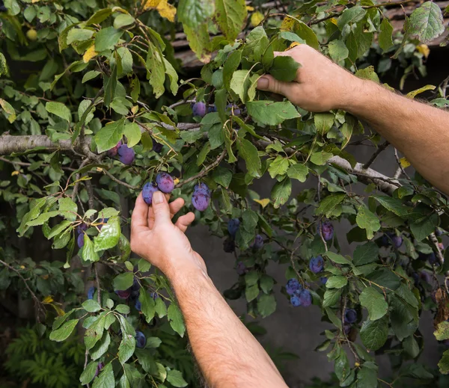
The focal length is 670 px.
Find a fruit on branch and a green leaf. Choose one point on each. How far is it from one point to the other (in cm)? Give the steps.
Fruit on branch: pixel (200, 196), depth: about 118.5 cm
Green leaf: pixel (272, 111), depth: about 97.7 cm
Offset in the image plane: about 16.8 cm
Depth offset = 118.5 - 97.7 = 20.8 cm
Distance = sqrt(offset in the image plane^2 + depth offset^2) = sqrt(16.8^2 + 20.8^2) = 26.7 cm
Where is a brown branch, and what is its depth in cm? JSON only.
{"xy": [203, 170], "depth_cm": 113.9}
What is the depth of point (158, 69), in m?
0.95
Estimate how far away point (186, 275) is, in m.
1.11
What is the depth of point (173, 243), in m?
1.13
